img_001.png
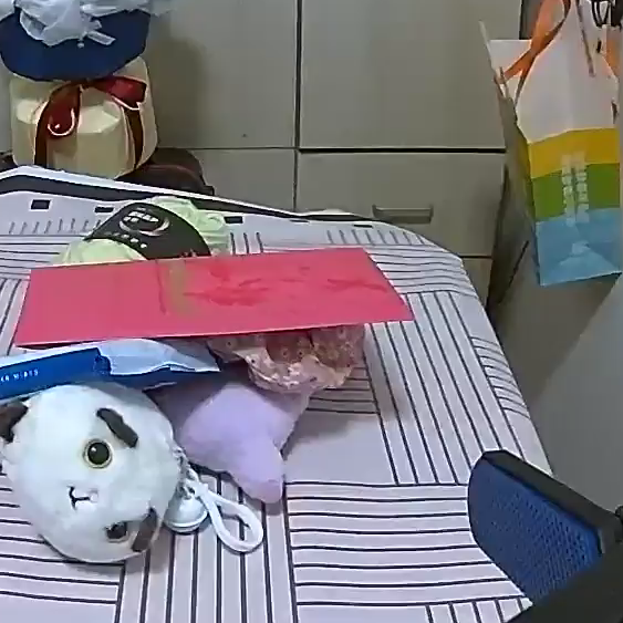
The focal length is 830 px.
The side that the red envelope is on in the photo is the left.
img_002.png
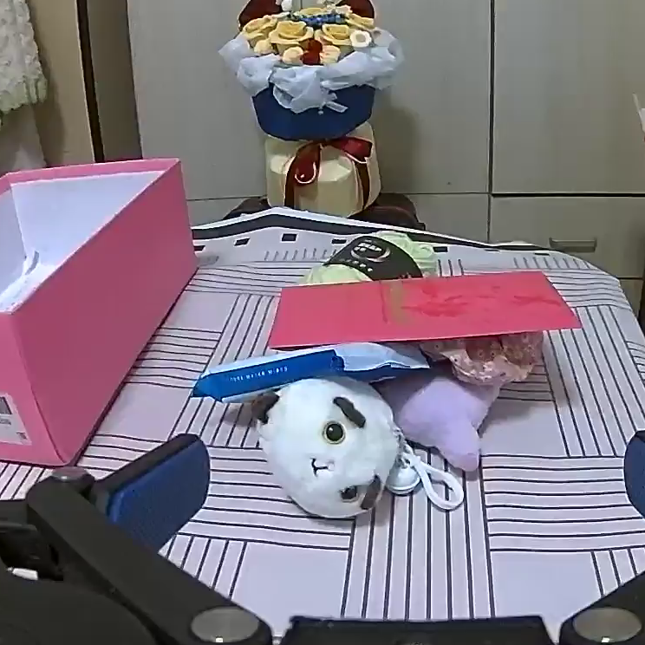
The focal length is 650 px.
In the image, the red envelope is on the right.
